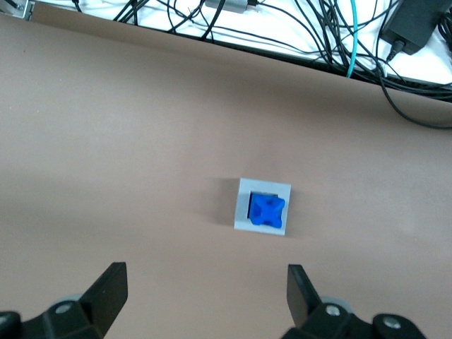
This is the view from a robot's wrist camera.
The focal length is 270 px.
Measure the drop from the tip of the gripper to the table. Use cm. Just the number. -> 40.4
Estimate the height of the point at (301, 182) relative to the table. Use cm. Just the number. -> 0.0
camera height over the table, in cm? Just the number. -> 56.0
